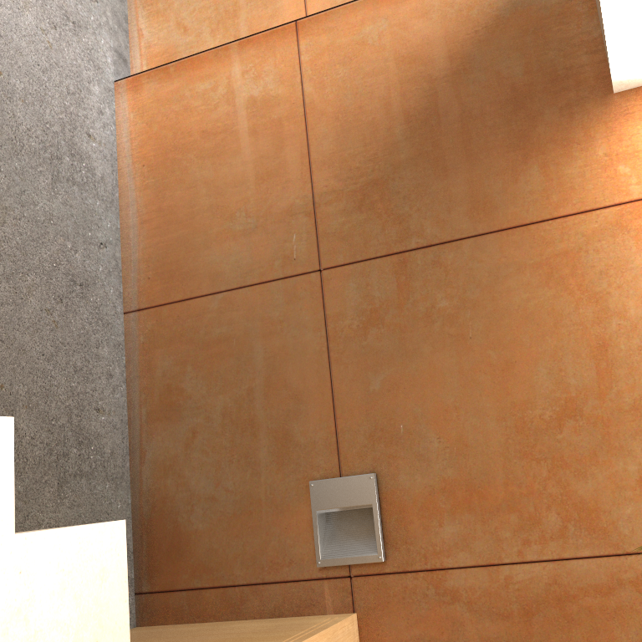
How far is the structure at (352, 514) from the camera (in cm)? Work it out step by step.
Edges: (343, 476), (352, 564)
Physical size ~ 27.5 cm
Size in the image = sqrt((352 - 343)**2 + (564 - 476)**2) = 88 px
Focal length ~ 740 px
Distance = focal length * physical size / size in the image = 740 * 27.5 / 88 = 231.2 cm
